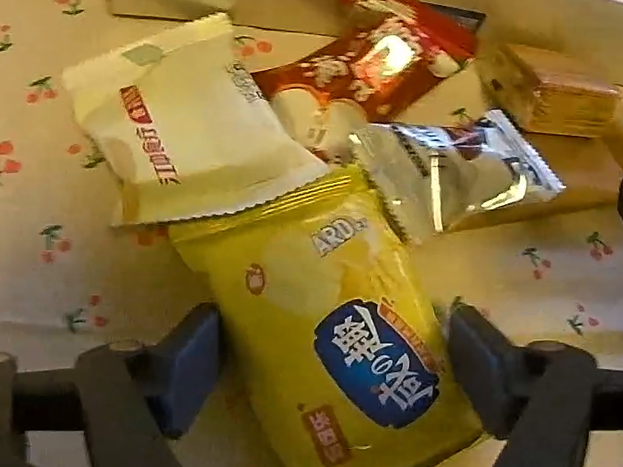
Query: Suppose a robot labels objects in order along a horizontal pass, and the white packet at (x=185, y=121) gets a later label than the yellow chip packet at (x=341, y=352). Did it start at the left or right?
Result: right
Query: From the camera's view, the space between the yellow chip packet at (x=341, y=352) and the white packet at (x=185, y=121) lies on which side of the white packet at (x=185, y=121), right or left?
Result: right
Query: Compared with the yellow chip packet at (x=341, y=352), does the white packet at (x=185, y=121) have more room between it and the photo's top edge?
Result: no
